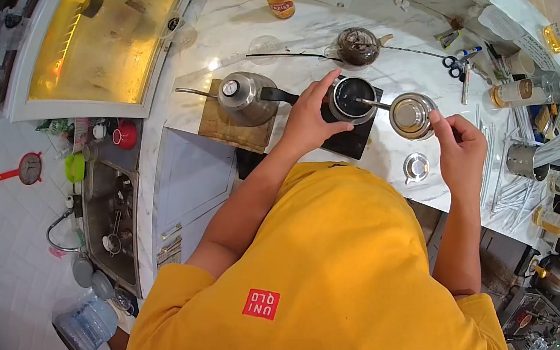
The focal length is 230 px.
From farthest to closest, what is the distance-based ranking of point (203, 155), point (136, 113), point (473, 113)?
point (203, 155), point (136, 113), point (473, 113)

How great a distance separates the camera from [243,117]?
0.53 m

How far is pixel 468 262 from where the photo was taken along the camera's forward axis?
245mm

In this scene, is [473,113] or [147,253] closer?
[473,113]

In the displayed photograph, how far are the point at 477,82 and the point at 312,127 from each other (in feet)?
1.72

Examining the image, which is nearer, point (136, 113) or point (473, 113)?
point (473, 113)

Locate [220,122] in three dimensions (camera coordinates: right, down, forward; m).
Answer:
(-0.161, -0.141, 0.600)

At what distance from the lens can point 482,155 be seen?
0.711ft

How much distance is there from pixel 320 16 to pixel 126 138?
68.0cm

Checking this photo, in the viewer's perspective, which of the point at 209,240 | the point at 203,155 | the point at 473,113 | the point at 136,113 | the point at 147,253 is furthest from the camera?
the point at 203,155

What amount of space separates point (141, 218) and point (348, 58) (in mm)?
810

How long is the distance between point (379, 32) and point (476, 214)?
49.3cm

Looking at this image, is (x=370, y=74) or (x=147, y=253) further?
(x=147, y=253)

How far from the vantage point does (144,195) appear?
0.69 m

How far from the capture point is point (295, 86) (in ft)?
1.82

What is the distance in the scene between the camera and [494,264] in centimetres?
58.9

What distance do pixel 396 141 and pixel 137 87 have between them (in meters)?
0.72

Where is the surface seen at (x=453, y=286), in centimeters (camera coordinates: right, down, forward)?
(26.9, 17.0, 25.7)

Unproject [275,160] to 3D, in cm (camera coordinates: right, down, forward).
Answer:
(-0.9, -2.5, 39.9)

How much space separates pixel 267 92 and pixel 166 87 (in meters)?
0.39

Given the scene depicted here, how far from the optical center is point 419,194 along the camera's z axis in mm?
527

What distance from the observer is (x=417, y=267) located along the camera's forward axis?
0.699ft

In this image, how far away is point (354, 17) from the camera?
1.621 ft
